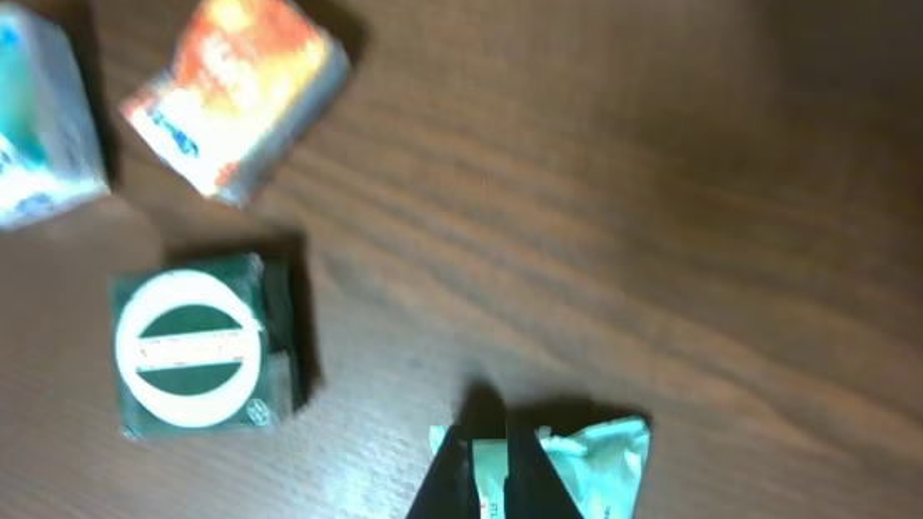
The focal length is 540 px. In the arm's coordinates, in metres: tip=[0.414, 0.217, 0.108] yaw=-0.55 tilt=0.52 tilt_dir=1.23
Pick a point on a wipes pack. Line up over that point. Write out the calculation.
Wipes pack: at (25, 174)
Spot straight below the gripper: (512, 383)
Offset right in the picture ≈ -0.183 m
Offset up in the picture ≈ 0.079 m
Picture right, in the arm's axes = (cos(yaw), sin(yaw)) = (cos(-0.55), sin(-0.55)) = (0.853, -0.523)
Picture up, in the arm's axes = (-sin(yaw), cos(yaw)) = (0.523, 0.853)
Move = offset right · picture right + offset up · picture up = -0.183 · (0.853, -0.523) + 0.079 · (0.523, 0.853) = (-0.115, 0.163) m
New position = tip + move = (0.414, 0.217) + (-0.115, 0.163) = (0.299, 0.380) m
Distance to move = √((-0.115)² + 0.163²) = 0.199 m
Lined up to begin with (within 0.02 m)? 0.199 ≥ 0.02, so no
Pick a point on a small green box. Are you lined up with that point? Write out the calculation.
Small green box: at (204, 316)
Spot straight below the gripper: (512, 383)
Offset right in the picture ≈ -0.112 m
Offset up in the picture ≈ 0.025 m
Picture right, in the arm's axes = (cos(yaw), sin(yaw)) = (cos(-0.55), sin(-0.55)) = (0.853, -0.523)
Picture up, in the arm's axes = (-sin(yaw), cos(yaw)) = (0.523, 0.853)
Move = offset right · picture right + offset up · picture up = -0.112 · (0.853, -0.523) + 0.025 · (0.523, 0.853) = (-0.082, 0.080) m
New position = tip + move = (0.414, 0.217) + (-0.082, 0.080) = (0.332, 0.297) m
Distance to move = √((-0.082)² + 0.080²) = 0.115 m
Lined up (within 0.02 m)? 0.115 ≥ 0.02, so no
